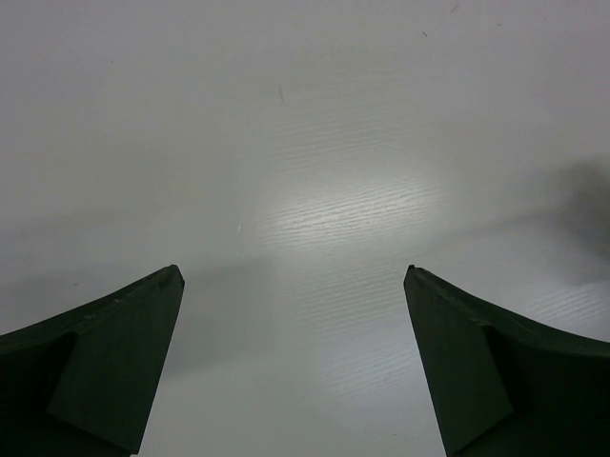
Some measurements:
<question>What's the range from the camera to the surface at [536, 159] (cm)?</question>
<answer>approximately 36.9 cm</answer>
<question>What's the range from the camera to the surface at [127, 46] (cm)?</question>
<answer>approximately 27.7 cm</answer>
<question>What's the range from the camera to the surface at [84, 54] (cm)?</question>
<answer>approximately 27.0 cm</answer>
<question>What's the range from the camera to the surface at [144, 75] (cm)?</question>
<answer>approximately 28.0 cm</answer>
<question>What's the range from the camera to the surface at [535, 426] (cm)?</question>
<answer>approximately 6.8 cm</answer>
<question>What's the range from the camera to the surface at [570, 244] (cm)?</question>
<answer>approximately 37.9 cm</answer>
